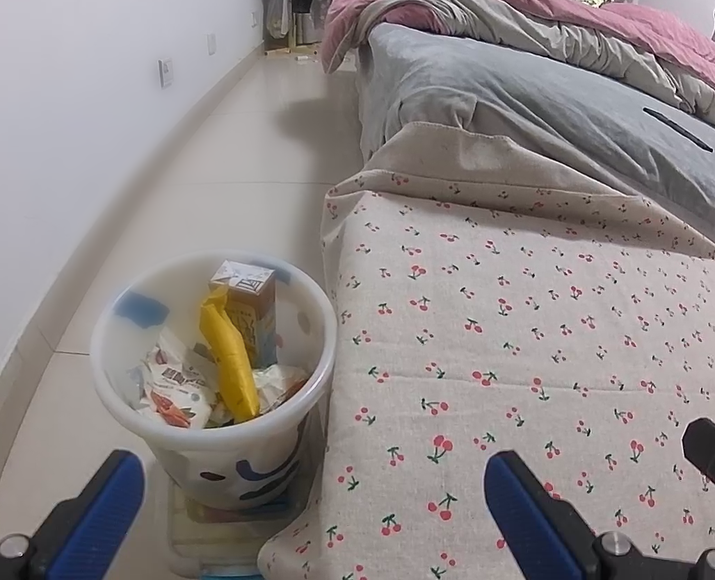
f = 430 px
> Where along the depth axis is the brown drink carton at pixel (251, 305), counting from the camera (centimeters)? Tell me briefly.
Approximately 32.9 cm.
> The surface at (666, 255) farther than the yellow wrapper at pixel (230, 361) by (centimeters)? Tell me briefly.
Roughly 14.7 cm farther from the camera.
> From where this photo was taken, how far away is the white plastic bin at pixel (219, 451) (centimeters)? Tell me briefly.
About 23.4 cm.
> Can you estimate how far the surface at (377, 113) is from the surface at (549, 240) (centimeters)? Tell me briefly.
I'd say 45.4 cm.
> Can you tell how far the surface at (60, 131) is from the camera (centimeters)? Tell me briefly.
It's 63.5 cm away.
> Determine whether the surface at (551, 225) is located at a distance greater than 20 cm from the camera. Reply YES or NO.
YES.
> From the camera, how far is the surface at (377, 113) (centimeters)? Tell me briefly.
That's 73.6 cm.
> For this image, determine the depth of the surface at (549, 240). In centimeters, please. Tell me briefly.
Close to 40.5 cm.
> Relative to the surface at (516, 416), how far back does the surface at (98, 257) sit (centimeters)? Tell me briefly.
The gap is 53.1 cm.
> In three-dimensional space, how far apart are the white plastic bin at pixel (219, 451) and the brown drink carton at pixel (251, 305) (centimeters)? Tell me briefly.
Around 12.7 cm, point to point.
